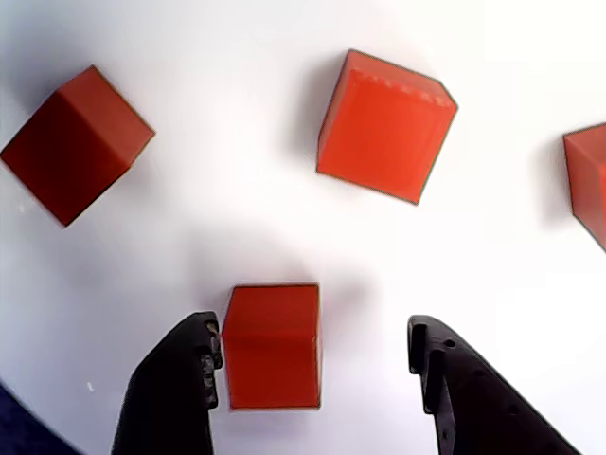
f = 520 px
1. How far into the scene is pixel (x=364, y=191), counting from the camera, in millimetres? No need to be exact.
I'd say 111 mm.
2. For this image, determine the depth of pixel (x=16, y=378). Report lengths in millimetres. No need to be exact.
About 138 mm.
3. Work out how far pixel (x=405, y=174) is from the camera's viewpoint. Report lengths in millimetres. No need to be exact.
Maybe 90 mm.
4. Checking: how far is pixel (x=420, y=238) from my camera right now, in millimetres? No need to be exact.
Close to 115 mm.
5. What depth does the camera see pixel (x=590, y=369) at, in millimetres? No need to be exact.
I'd estimate 131 mm.
6. I wonder if pixel (x=513, y=205) is further away from the camera than pixel (x=32, y=146).
Yes
